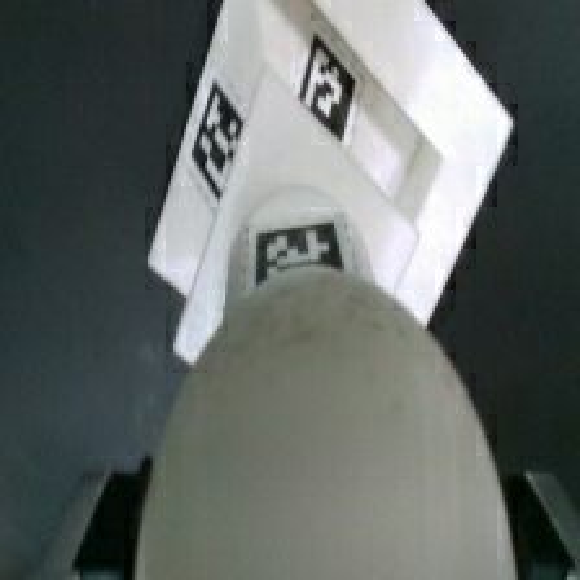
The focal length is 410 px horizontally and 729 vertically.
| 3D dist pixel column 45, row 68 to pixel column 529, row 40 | 20.3 cm. |
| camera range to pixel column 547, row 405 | 22.2 cm. |
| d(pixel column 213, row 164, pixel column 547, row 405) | 19.0 cm. |
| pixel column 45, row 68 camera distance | 16.4 cm. |
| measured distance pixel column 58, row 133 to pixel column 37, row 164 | 1.2 cm. |
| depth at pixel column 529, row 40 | 17.9 cm. |
